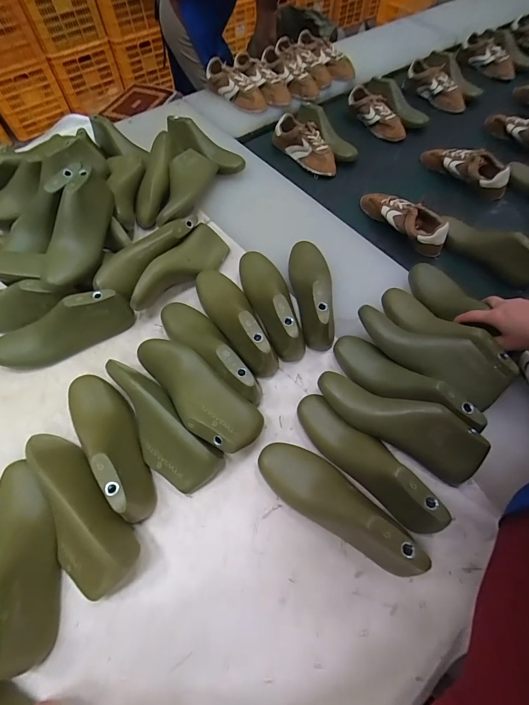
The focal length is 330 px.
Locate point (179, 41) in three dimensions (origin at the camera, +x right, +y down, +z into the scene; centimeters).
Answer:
(-33.8, -123.8, 131.4)

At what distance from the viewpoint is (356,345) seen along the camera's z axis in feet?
1.747

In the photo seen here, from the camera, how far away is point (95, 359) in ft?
1.872

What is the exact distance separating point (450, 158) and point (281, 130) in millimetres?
454

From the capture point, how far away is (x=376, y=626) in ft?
1.297

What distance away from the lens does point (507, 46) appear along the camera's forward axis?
1.182m

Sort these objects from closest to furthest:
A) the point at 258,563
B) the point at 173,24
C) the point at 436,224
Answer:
1. the point at 258,563
2. the point at 436,224
3. the point at 173,24

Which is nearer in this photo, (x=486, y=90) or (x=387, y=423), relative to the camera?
(x=387, y=423)

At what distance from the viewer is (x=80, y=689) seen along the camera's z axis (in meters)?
0.378

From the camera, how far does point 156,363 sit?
0.511 m

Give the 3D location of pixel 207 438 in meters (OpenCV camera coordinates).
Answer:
(-0.076, 0.115, 0.446)

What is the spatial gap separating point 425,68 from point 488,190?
0.596m

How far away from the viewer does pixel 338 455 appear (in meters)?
0.447

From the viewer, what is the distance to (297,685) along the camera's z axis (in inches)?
14.66

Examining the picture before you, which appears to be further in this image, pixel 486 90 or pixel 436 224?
pixel 486 90

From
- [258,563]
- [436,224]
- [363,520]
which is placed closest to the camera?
[363,520]

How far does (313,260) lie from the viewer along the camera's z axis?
597mm

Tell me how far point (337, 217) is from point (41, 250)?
1.951 feet

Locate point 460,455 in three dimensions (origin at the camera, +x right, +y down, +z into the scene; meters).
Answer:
(0.252, 0.132, 0.425)

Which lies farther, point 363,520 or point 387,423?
point 387,423

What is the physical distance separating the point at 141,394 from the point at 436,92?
4.335 feet

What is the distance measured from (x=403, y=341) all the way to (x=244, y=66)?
100.9 cm

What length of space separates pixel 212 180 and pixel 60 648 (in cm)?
86.3
